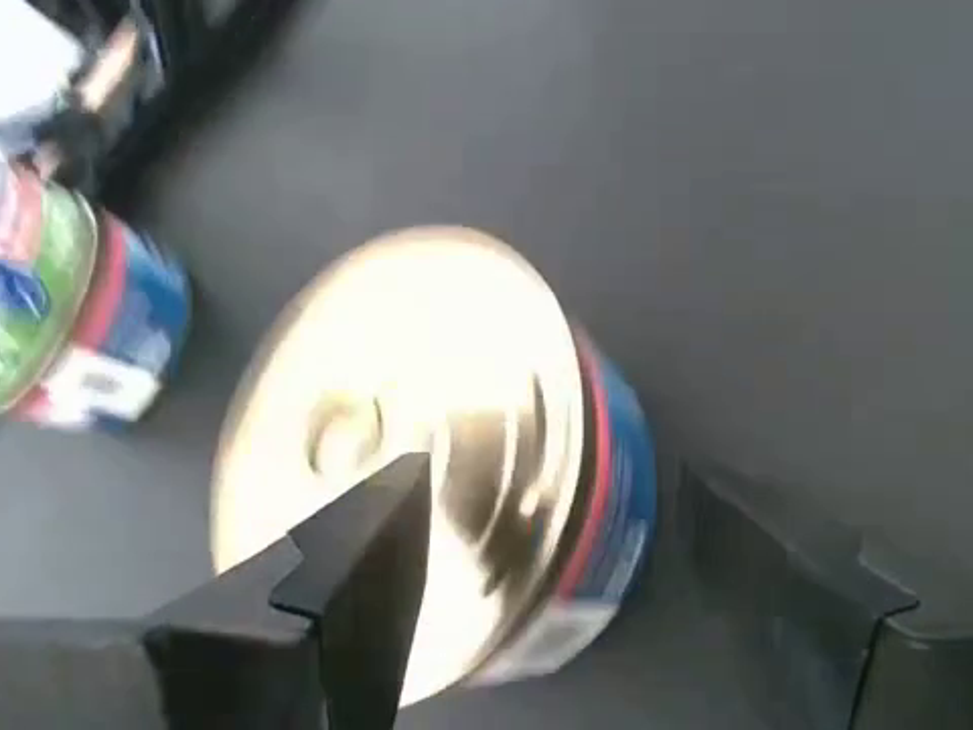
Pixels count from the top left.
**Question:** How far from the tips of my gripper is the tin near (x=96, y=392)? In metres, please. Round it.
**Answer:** 0.20 m.

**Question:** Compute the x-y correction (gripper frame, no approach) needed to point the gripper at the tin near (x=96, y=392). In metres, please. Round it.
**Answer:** Left: 0.16 m; down: 0.03 m.

